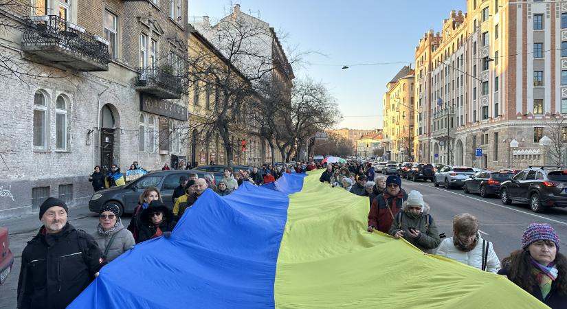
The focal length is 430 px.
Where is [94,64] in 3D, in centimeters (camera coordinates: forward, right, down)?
(1653, -727, -348)

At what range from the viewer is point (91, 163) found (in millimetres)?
18688

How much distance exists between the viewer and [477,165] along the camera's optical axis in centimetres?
5428

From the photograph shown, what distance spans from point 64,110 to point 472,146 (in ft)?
168

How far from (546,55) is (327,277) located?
50.5 m

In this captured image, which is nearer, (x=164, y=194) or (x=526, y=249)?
(x=526, y=249)

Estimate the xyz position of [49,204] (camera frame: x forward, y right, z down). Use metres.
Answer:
(3.77, -2.06, 0.44)

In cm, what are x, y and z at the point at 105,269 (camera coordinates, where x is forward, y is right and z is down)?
(403, -167, 108)

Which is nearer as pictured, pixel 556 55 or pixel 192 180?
pixel 192 180

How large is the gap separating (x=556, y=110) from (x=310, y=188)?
40704 mm

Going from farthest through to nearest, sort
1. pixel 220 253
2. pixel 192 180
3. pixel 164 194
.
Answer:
1. pixel 164 194
2. pixel 192 180
3. pixel 220 253

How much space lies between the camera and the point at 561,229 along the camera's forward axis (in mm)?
12695

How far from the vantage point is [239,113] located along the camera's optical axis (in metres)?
24.5

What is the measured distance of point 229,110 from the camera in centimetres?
2752

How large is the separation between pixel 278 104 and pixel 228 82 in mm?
7046

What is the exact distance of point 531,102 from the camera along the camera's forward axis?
150ft

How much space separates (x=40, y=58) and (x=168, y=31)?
40.7 ft

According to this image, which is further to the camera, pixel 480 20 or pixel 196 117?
pixel 480 20

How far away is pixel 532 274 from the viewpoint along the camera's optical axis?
3162 mm

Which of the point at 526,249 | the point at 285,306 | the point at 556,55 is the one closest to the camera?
the point at 526,249

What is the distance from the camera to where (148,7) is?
23641 millimetres

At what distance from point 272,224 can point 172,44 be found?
22.1 metres

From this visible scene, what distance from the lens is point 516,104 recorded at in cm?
4581
